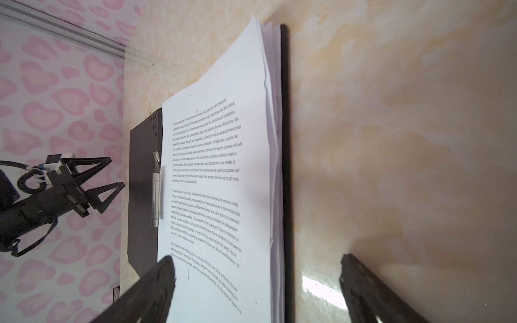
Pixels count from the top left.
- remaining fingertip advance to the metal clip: 0.181 meters
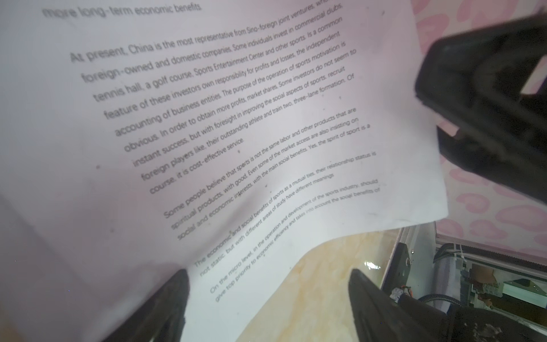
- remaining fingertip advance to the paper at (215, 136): 0.037 meters
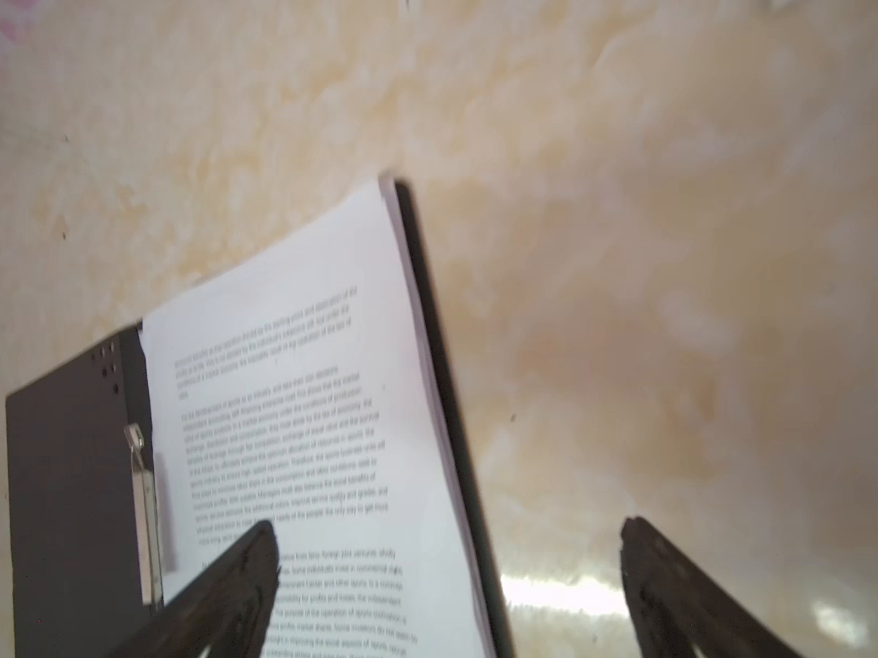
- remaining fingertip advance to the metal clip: 0.099 meters
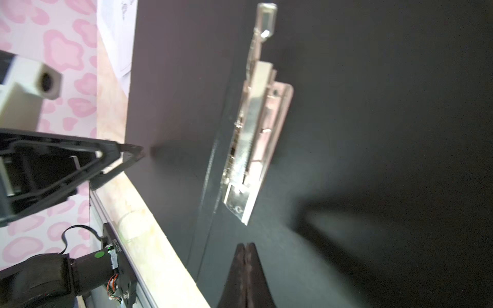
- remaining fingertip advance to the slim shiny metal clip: 0.045 meters
